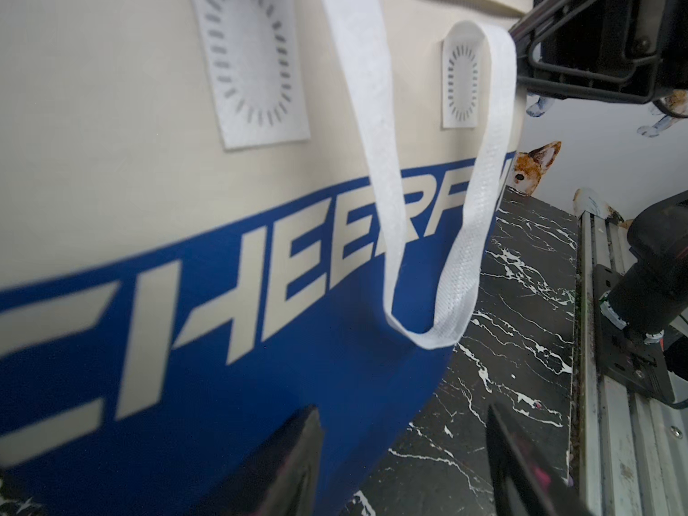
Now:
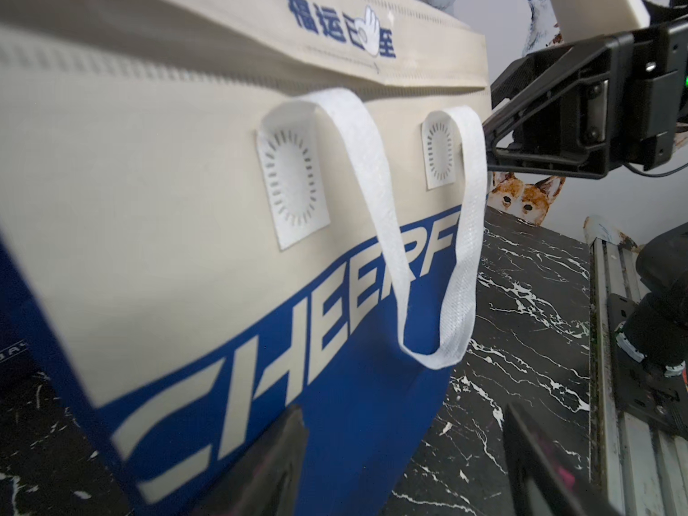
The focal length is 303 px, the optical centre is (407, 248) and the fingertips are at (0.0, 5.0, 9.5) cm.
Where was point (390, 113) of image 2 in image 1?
[405, 13]
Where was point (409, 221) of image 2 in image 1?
[414, 165]
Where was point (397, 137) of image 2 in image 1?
[411, 50]
